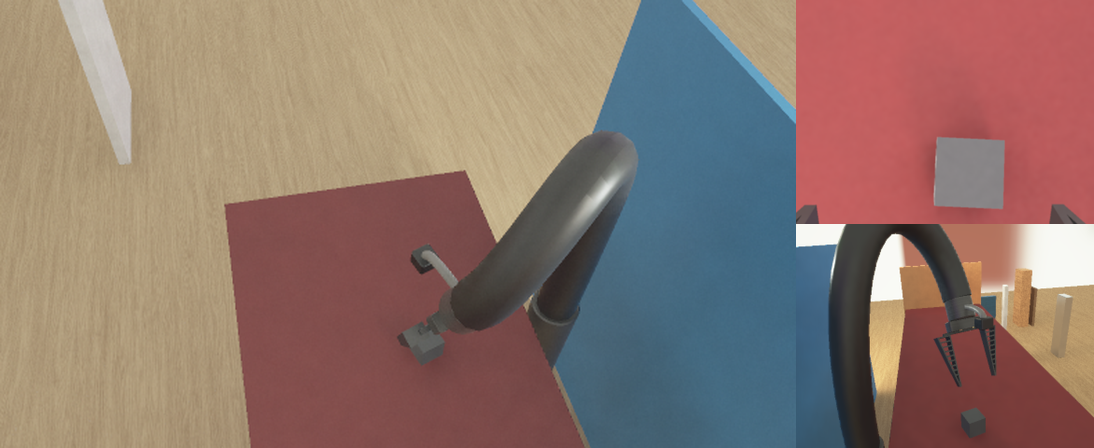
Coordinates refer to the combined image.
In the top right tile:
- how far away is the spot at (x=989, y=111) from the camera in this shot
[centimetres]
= 27.2
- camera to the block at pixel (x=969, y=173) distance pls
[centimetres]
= 22.0
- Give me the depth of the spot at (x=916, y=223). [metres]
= 0.257
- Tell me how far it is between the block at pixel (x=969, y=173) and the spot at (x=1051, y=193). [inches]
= 3.3
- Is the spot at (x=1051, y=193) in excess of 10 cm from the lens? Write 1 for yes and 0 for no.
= 1
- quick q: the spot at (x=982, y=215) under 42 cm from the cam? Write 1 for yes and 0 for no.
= 1
